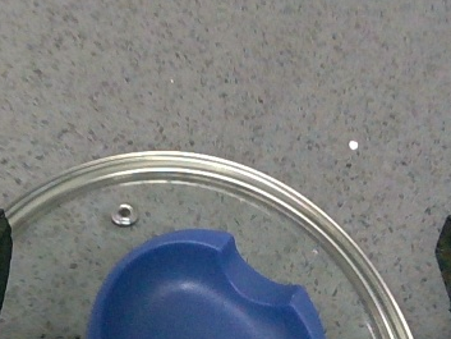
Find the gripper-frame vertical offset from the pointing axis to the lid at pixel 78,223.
5.5 centimeters down.
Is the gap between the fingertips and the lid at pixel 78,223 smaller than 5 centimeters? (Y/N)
N.
